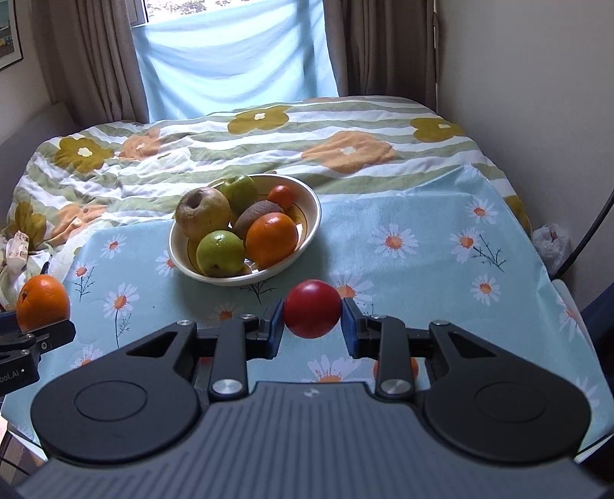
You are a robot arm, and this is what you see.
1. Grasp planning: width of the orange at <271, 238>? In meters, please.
0.062
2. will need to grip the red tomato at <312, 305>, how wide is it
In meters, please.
0.027
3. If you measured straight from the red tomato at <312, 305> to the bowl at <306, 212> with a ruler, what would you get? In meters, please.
0.258
